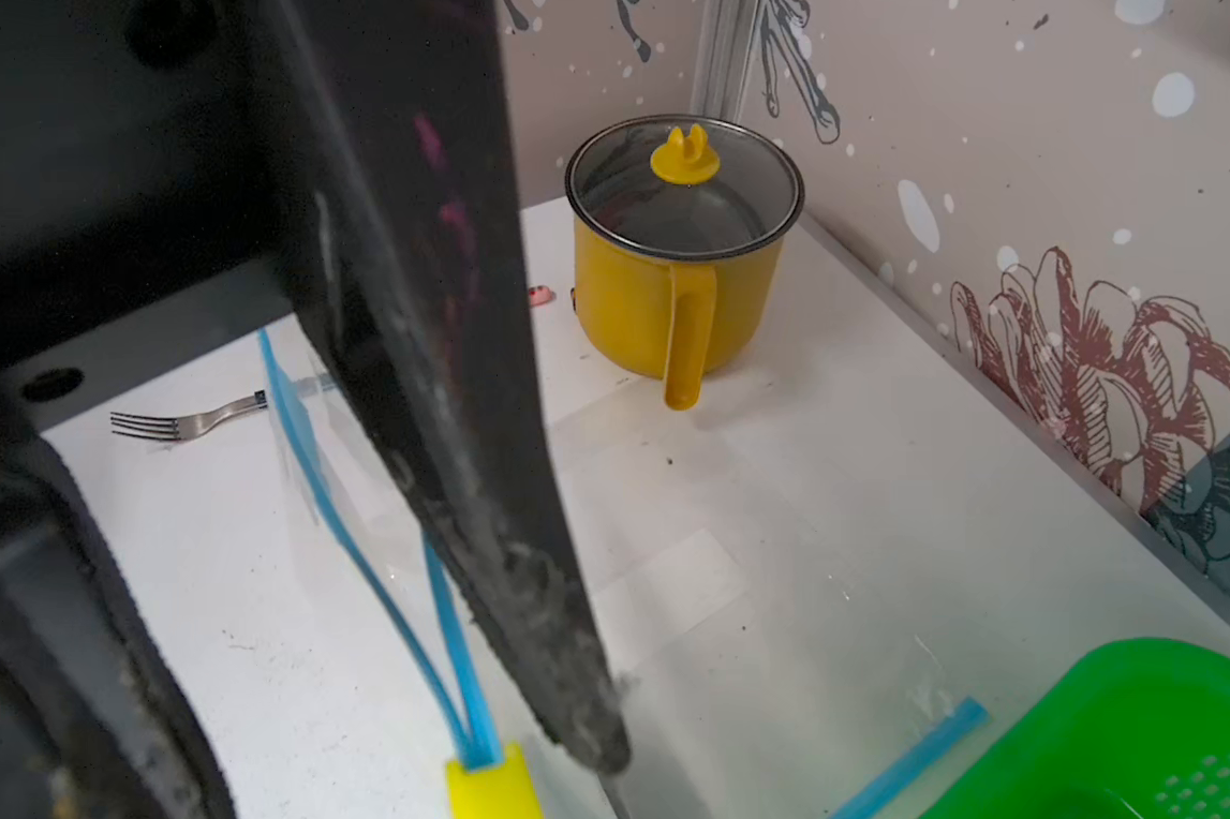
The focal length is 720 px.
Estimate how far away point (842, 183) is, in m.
0.70
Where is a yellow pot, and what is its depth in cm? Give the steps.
Location: (686, 204)
Edge pixels: (576, 219), (768, 290)
Size in pixels = sqrt((768 - 576)^2 + (290 - 219)^2) = 205 px
Real size ≈ 14.7 cm
Depth = focal length * real size / size in pixels = 720 * 14.7 / 205 = 51.6 cm
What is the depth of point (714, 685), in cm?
44.7
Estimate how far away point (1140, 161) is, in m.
0.47
